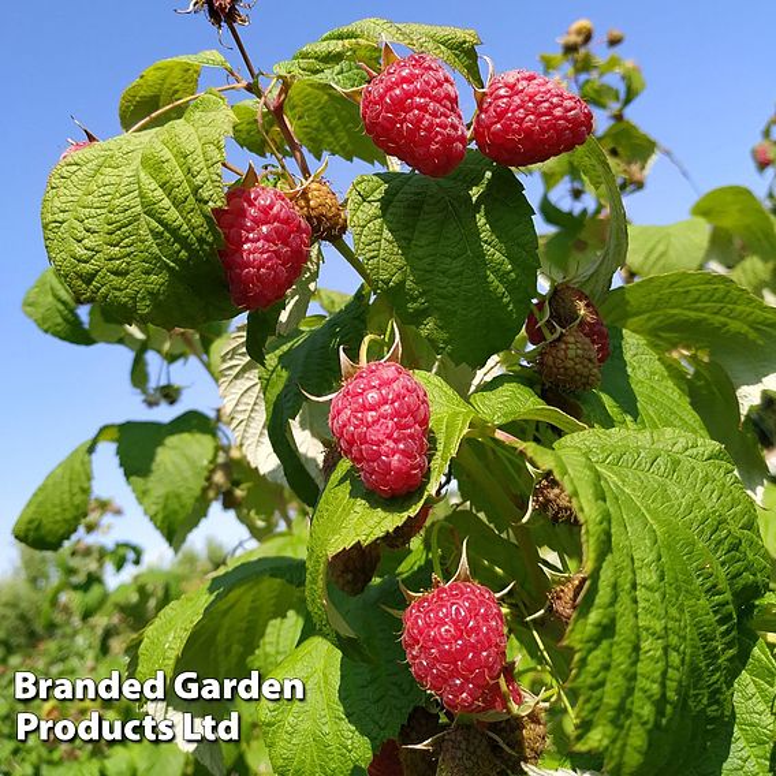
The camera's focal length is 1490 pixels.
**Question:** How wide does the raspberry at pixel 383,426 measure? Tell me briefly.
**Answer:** Around 0.017 m, I'd say.

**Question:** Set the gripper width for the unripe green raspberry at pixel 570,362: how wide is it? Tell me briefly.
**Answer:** Looks like 0.014 m.

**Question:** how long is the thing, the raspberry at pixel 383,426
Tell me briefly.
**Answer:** Somewhere around 0.025 m.

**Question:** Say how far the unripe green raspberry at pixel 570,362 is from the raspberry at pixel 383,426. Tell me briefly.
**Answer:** Best guess: 0.056 m.

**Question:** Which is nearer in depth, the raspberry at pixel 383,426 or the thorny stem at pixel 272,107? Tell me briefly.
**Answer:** The raspberry is closer.

